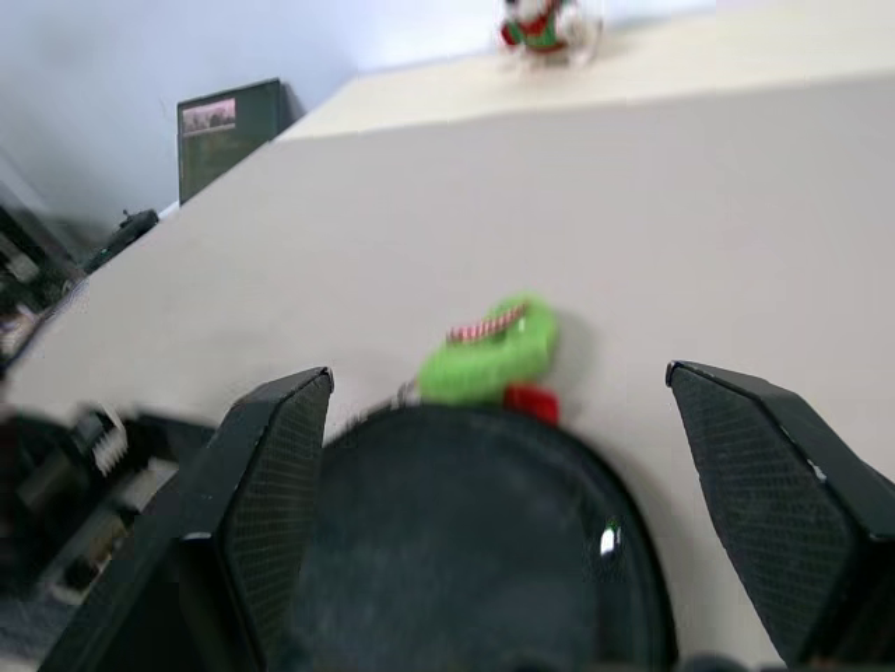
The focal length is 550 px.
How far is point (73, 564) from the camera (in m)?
0.190
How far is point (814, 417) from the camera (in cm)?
7.3
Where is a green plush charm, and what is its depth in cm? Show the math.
Position in the image: (501, 350)
Edge pixels: (422, 397), (556, 319)
Size in the image = √((556 - 422)² + (397 - 319)²) = 155 px
Actual size ≈ 7.1 cm
Distance = focal length × actual size / size in the image = 550 × 7.1 / 155 = 25.2 cm
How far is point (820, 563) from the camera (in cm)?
6.4
